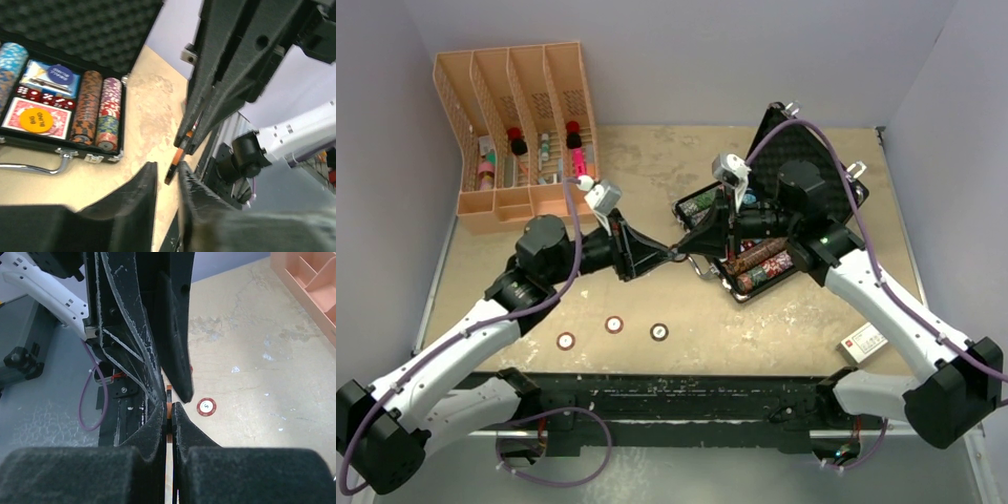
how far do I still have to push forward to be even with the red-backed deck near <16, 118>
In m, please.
approximately 0.174 m
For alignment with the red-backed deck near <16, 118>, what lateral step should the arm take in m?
left 0.256 m
